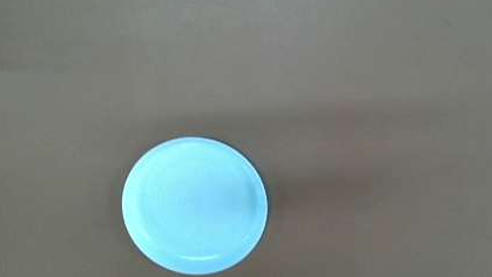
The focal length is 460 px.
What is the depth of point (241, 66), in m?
0.555
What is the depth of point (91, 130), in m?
0.573
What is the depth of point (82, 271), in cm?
61.4
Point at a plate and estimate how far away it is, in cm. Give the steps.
Pixel: (194, 205)
Opposite edges: (121, 206), (268, 206)
Size in the image = 268 - 121 = 147 px
Actual size ~ 18.8 cm
Depth = focal length * actual size / size in the image = 460 * 18.8 / 147 = 58.8 cm
